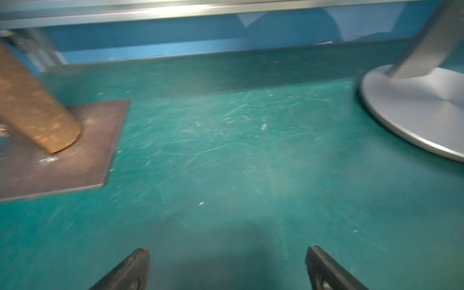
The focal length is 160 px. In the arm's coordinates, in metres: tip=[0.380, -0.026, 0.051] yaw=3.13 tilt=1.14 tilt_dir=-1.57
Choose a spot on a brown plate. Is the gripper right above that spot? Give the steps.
Brown plate: at (62, 163)
Going straight down, the gripper lands at: (230, 260)
Gap right in the picture ≈ -0.186 m
Gap up in the picture ≈ 0.087 m
Picture right, in the arm's axes = (cos(yaw), sin(yaw)) = (cos(3.13), sin(3.13)) = (-1.000, 0.012)
Picture up, in the arm's axes = (-sin(yaw), cos(yaw)) = (-0.012, -1.000)
Move = gap right × picture right + gap up × picture up = -0.186 × (-1.000, 0.012) + 0.087 × (-0.012, -1.000) = (0.185, -0.089) m
Target = tip + move = (0.380, -0.026) + (0.185, -0.089) = (0.565, -0.115) m
Length of the move = √(0.185² + (-0.089)²) = 0.205 m
Lined up (within 0.02 m)? 0.205 ≥ 0.02, so no
